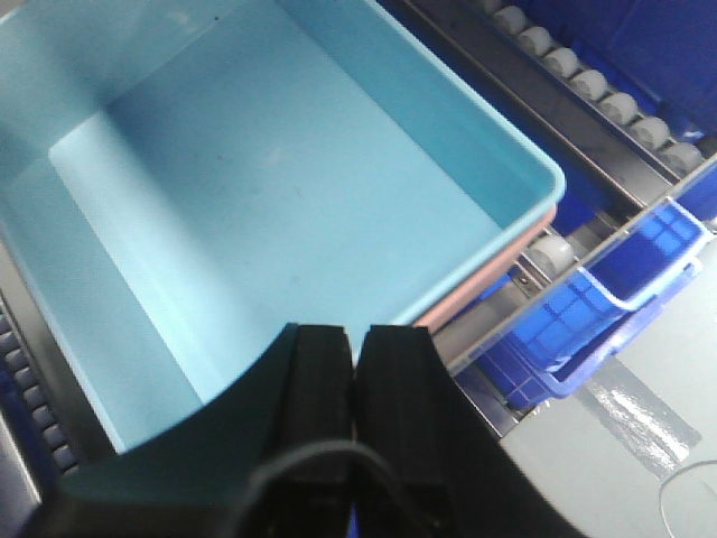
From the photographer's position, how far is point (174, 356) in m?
0.366

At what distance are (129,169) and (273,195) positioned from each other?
11.6 centimetres

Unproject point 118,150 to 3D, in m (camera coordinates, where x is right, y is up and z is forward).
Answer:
(-0.172, 0.071, 0.418)

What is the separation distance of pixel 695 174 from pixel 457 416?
0.456 metres

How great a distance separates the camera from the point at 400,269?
350mm

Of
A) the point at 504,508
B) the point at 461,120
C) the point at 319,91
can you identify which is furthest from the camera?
the point at 319,91

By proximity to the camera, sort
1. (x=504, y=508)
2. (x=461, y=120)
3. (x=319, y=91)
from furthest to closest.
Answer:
(x=319, y=91) → (x=461, y=120) → (x=504, y=508)

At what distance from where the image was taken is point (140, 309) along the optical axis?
0.377 m

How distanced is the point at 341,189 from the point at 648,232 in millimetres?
703

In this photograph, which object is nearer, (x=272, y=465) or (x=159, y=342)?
(x=272, y=465)

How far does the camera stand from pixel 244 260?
1.231 ft

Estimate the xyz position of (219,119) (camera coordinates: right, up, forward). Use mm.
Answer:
(-94, 93, 409)

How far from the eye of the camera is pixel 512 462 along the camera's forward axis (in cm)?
7.4

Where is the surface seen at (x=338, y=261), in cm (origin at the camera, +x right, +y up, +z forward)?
(-0.5, -1.1, 36.1)

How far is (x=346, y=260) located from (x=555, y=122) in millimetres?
227

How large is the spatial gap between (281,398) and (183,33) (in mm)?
400

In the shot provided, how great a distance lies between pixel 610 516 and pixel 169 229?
1064mm

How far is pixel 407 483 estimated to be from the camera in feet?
0.224

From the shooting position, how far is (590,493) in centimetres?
107.9

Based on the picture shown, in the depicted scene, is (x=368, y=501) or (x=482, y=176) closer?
(x=368, y=501)

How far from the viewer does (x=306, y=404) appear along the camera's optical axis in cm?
8.7

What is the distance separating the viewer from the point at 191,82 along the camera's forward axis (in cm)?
42.1

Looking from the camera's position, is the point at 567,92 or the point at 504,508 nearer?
the point at 504,508
